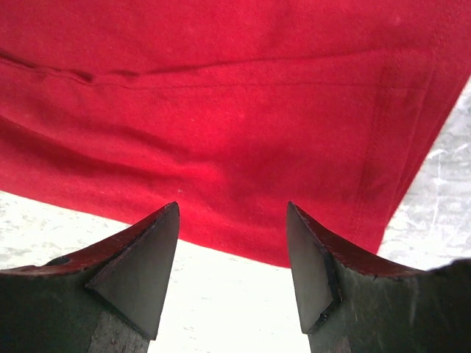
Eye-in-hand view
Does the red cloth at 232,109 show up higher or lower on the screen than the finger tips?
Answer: higher
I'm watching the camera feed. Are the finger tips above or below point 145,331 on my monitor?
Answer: above
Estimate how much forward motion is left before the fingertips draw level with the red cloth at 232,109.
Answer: 0.072 meters
